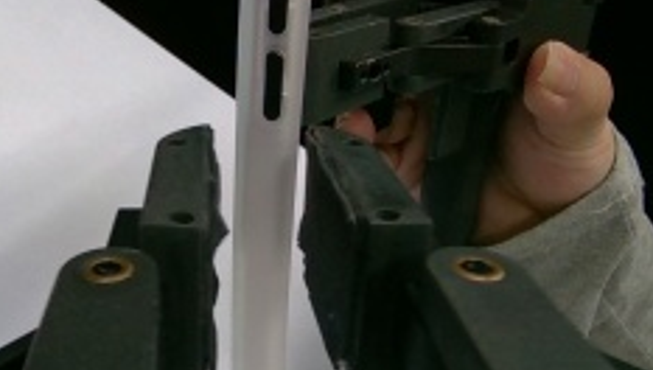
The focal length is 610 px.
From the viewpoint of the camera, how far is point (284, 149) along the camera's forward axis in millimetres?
99

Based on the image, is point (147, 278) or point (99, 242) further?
point (99, 242)

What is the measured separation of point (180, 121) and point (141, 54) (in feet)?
0.299

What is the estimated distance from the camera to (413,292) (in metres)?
0.082

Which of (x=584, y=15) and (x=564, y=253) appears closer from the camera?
(x=584, y=15)

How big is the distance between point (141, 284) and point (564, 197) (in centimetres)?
22.3

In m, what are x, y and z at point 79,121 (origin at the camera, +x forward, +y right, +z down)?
(0.389, -0.166, -0.043)

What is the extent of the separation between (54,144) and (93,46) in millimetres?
148

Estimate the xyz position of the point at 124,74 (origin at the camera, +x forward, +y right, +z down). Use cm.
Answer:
(47.1, -16.2, -8.9)

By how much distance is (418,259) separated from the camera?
84 millimetres

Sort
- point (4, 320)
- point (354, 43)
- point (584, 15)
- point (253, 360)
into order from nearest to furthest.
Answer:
point (253, 360)
point (354, 43)
point (584, 15)
point (4, 320)

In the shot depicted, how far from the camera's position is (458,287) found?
2.89 inches

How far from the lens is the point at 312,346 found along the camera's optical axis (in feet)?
1.183

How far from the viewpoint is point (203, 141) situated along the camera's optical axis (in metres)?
0.109

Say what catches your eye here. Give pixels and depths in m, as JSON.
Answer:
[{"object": "phone case", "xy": [273, 166], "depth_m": 0.096}]

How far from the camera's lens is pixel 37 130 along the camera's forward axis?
359 millimetres

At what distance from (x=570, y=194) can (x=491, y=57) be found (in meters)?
0.101

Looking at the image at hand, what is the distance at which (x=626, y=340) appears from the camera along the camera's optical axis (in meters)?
0.294
